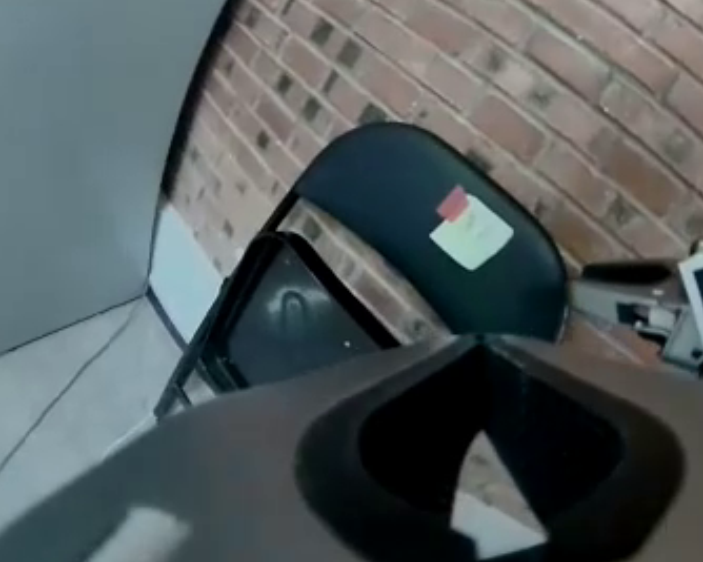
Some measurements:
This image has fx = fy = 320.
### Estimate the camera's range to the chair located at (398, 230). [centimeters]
42.5 centimeters.

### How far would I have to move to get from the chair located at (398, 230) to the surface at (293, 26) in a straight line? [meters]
roughly 0.413 meters

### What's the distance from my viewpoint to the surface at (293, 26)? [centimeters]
I'd say 46.5 centimeters.

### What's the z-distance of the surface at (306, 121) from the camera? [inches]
It's about 20.4 inches away.

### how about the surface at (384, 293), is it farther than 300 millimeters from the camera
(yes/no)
Yes.

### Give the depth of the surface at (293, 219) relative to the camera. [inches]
Roughly 24.2 inches from the viewpoint.

